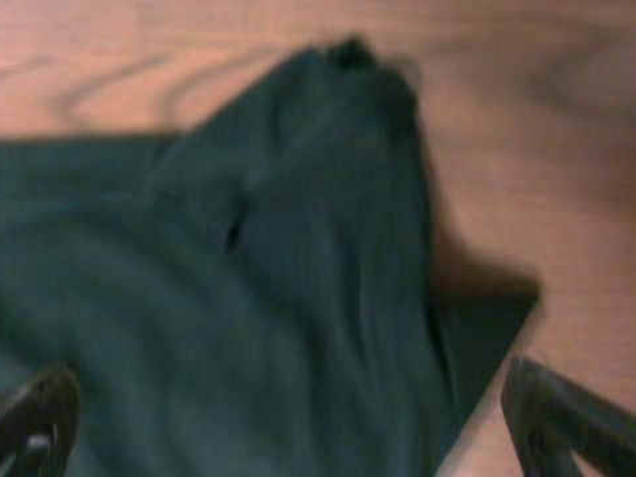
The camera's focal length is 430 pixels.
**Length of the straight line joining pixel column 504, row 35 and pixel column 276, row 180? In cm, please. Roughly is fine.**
It's about 16 centimeters.

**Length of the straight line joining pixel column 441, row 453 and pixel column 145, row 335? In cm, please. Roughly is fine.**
It's about 20 centimeters.

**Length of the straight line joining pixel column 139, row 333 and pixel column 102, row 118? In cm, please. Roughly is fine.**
It's about 16 centimeters.

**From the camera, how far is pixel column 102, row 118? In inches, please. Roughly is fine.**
Roughly 12 inches from the viewpoint.

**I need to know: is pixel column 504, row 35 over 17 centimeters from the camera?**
yes

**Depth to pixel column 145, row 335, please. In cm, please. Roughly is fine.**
Roughly 29 centimeters from the viewpoint.

